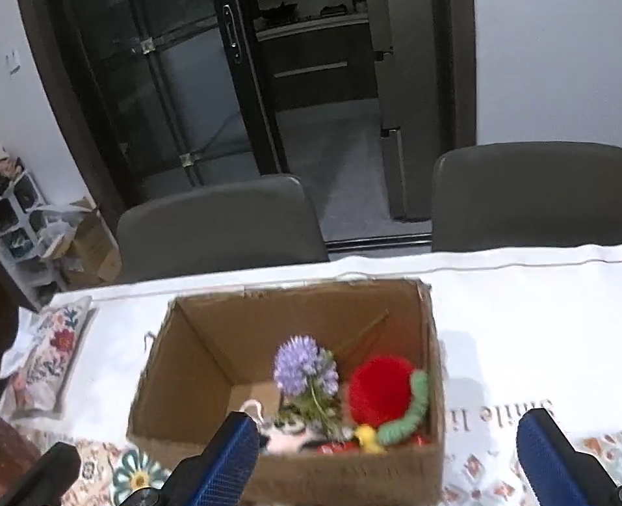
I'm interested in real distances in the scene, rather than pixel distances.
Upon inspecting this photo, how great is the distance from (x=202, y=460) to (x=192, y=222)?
1.915 feet

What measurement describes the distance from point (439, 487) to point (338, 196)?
200.7 centimetres

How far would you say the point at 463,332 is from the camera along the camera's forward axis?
437mm

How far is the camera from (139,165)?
1639 millimetres

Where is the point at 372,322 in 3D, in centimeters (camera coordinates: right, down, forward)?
(5.4, 6.1, 34.7)

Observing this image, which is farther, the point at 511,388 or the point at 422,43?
the point at 422,43

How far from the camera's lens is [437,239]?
0.584 metres

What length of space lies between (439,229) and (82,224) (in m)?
1.557

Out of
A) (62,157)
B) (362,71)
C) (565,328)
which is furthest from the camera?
(362,71)

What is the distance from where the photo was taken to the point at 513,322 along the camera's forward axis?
16.91 inches

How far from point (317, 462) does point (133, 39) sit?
1.568 meters

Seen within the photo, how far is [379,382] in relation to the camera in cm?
33.6

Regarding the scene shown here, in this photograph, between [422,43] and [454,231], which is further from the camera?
[422,43]

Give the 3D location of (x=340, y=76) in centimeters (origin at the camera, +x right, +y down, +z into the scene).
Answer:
(18.7, -142.5, 300.8)

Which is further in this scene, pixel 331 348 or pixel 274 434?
pixel 331 348

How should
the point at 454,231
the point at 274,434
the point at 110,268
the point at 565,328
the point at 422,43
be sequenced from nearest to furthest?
the point at 274,434
the point at 565,328
the point at 454,231
the point at 422,43
the point at 110,268

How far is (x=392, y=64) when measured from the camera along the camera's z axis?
1356 millimetres

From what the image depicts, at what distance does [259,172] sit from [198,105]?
1.215 feet

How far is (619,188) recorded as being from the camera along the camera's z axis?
20.04 inches

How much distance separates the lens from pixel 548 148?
53.0 cm

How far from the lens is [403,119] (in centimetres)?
149.9

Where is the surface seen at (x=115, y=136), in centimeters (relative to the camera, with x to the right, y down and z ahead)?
(-86.3, -51.8, 155.0)

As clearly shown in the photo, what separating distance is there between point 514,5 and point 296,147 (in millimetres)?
2026
